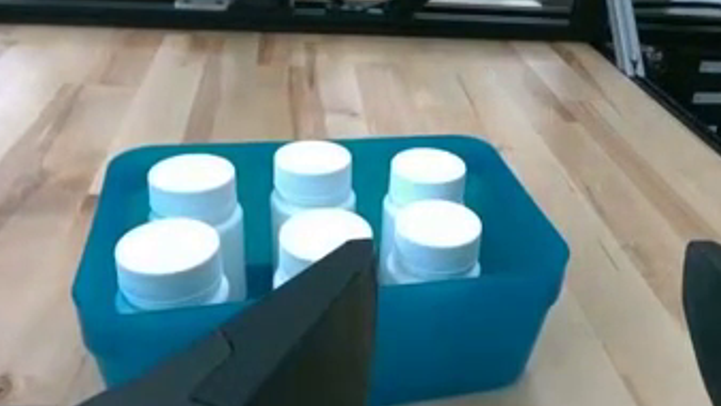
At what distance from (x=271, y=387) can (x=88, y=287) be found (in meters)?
0.237

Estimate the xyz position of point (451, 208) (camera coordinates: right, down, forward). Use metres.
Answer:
(0.046, 0.003, 0.342)

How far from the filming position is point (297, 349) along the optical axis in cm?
7.3

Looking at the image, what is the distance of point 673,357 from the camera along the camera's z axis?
14.63 inches

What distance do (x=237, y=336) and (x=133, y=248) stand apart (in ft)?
0.730

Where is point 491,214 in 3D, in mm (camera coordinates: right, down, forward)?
(73, 7, 376)

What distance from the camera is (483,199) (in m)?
0.386

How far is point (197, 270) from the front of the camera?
283 millimetres

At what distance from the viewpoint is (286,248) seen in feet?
0.961

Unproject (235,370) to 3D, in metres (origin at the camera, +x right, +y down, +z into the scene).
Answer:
(-0.011, 0.016, 0.069)

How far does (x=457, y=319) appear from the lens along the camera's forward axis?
31.4cm

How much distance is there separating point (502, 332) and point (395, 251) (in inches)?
2.49

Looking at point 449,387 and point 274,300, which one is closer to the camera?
point 274,300

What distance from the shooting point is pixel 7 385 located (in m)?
0.357

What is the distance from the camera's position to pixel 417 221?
333mm

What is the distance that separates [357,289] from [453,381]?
10.31 inches

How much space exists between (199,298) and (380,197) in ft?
0.481

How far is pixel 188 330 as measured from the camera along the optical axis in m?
0.281

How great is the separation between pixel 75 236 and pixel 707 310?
43.8 cm
